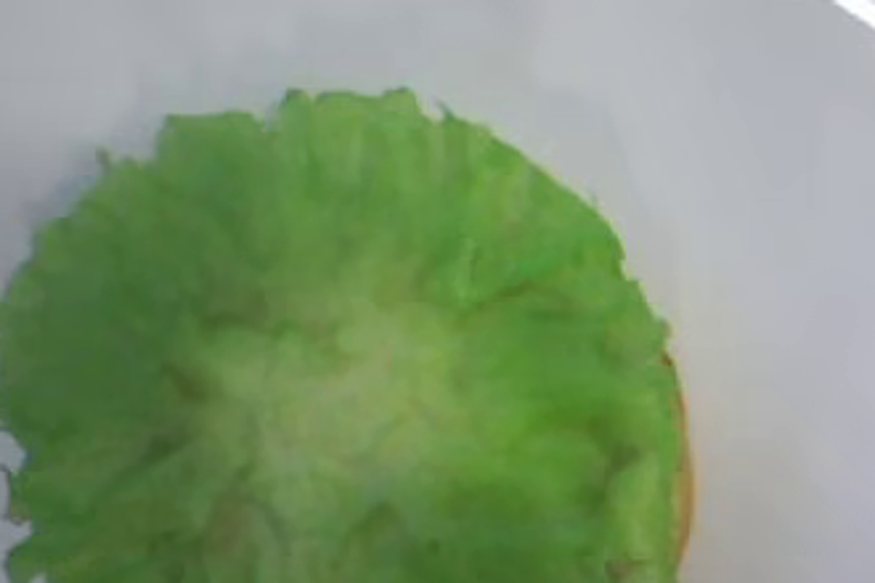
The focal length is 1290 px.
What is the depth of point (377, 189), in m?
0.21
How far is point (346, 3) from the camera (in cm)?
22.4
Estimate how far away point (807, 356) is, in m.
0.23
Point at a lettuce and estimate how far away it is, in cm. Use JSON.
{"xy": [335, 388], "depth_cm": 21.6}
